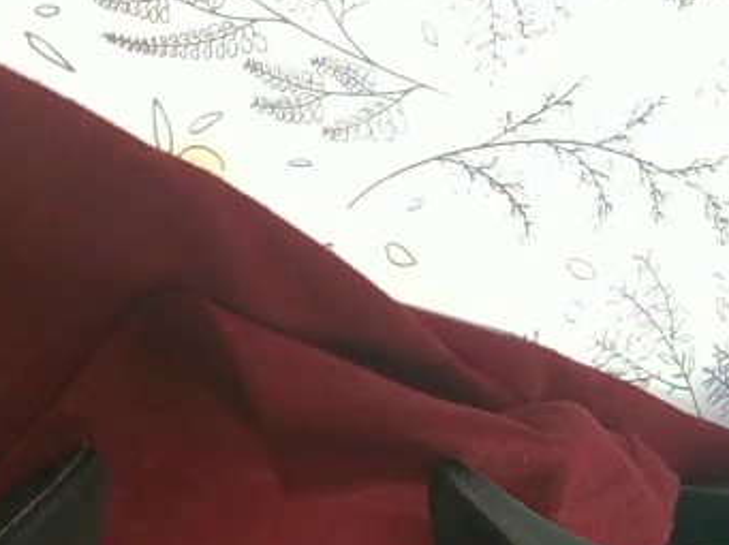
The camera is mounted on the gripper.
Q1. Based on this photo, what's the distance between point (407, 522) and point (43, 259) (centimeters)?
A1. 11.2cm

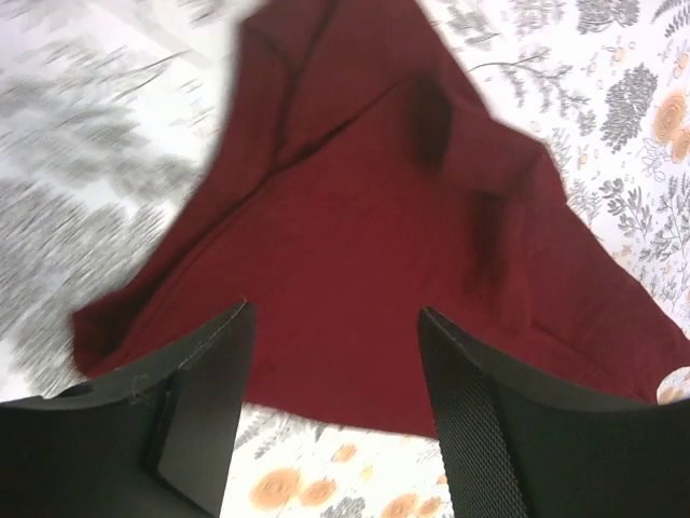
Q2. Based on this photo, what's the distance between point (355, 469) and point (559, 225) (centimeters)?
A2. 24.9cm

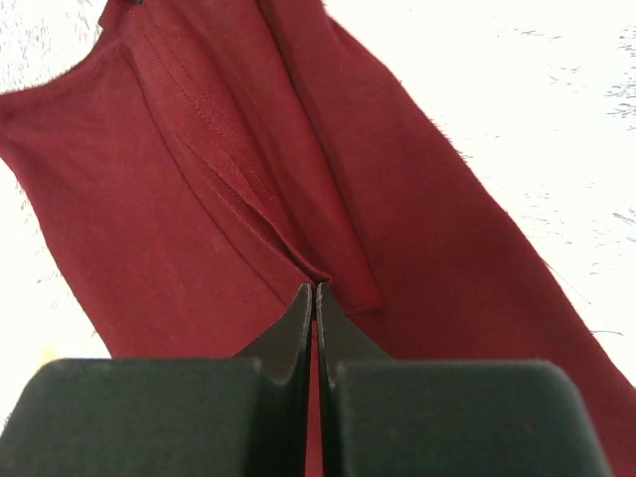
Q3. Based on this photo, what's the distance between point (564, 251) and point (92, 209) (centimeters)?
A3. 25.6cm

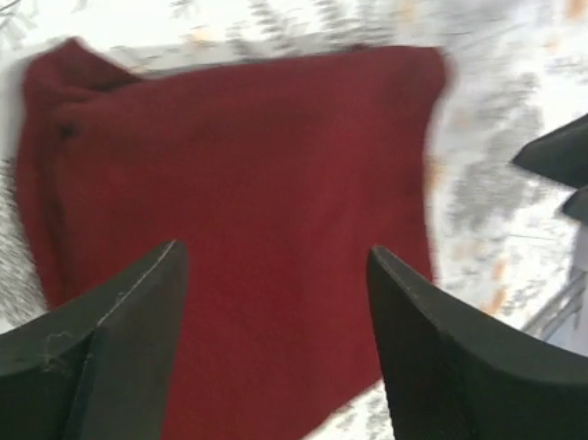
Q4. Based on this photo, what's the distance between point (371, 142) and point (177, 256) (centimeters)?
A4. 17.0cm

